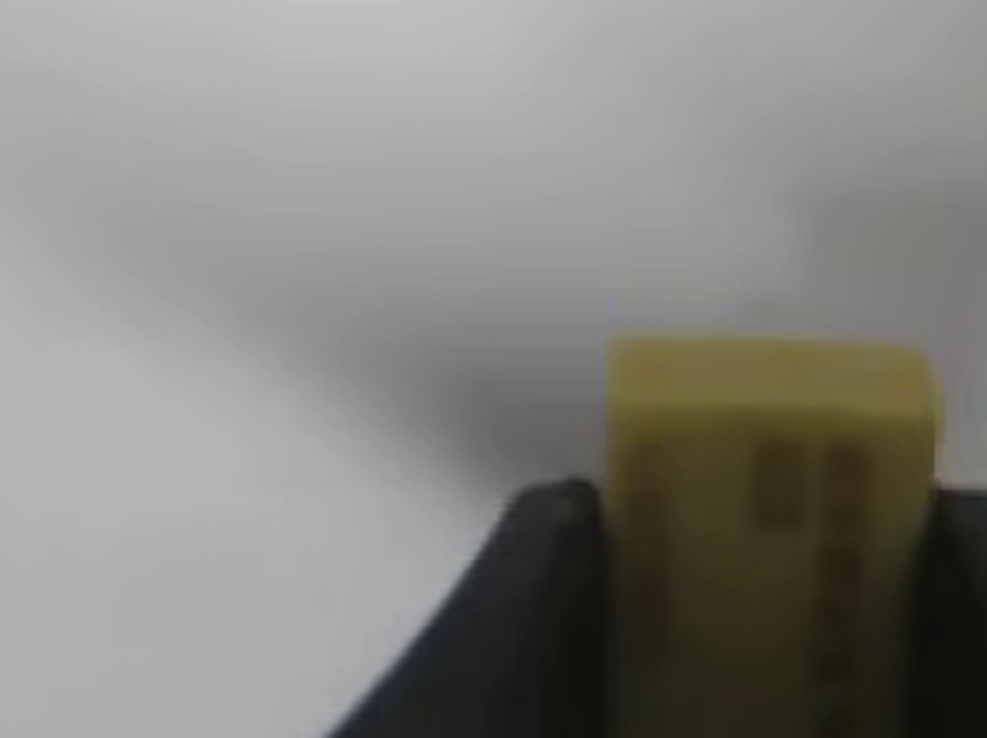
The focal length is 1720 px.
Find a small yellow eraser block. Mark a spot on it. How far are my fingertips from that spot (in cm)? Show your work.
Where the fingertips would meet: pixel (757, 667), depth ≈ 12.0 cm
Small yellow eraser block: pixel (768, 498), depth ≈ 10.4 cm
Forward = object depth - fingertip depth = 10.4 - 12.0 = -1.6 cm
Right of the fingertips ≈ 0.0 cm
Down from the fingertips ≈ -1.5 cm
Straight-line distance = sqrt(forward^2 + right^2 + down^2) = sqrt((-1.6)^2 + 0.0^2 + (-1.5)^2) = 2.2 cm
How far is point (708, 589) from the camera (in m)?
0.106
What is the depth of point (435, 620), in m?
0.099
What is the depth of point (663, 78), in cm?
14.7
